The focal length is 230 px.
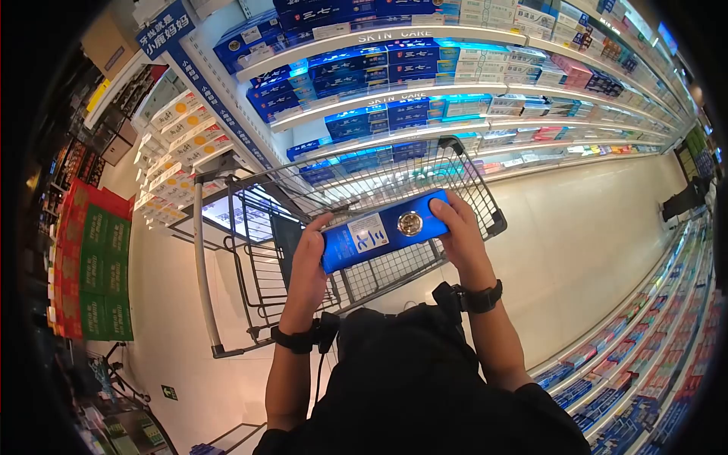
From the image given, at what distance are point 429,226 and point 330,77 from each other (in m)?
0.562

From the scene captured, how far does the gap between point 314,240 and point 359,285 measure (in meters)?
0.640

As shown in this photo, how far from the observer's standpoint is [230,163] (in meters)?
0.727

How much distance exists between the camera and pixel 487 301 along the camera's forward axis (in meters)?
0.295

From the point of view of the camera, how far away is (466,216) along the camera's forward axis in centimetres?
29.8

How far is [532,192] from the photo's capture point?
4.052 ft

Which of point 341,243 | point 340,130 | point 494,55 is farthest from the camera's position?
point 340,130

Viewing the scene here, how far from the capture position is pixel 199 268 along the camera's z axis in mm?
438

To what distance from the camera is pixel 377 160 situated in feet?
3.482

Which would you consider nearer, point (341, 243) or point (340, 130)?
point (341, 243)

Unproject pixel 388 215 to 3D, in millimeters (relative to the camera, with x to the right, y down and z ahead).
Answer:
(16, -25, 292)

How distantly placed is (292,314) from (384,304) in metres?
1.103

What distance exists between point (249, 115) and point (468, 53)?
698 mm

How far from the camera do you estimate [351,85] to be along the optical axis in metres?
0.606

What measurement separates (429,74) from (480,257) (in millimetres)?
633

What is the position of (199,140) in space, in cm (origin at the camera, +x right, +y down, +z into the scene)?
(-52.4, -28.5, 50.7)

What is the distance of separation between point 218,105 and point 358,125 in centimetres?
50.3

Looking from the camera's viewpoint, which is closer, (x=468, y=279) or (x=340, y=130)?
(x=468, y=279)

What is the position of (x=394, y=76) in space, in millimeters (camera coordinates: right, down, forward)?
(59, -491, 594)

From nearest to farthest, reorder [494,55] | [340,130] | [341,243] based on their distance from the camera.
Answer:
[341,243] → [494,55] → [340,130]

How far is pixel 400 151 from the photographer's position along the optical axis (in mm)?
1019

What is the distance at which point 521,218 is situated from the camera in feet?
4.316
